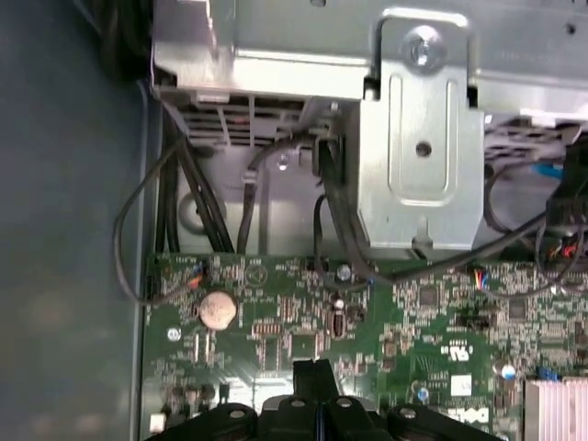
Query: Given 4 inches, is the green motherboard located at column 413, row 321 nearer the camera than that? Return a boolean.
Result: False
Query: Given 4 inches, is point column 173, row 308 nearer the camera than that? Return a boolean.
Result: False
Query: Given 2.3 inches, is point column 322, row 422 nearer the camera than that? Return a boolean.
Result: False
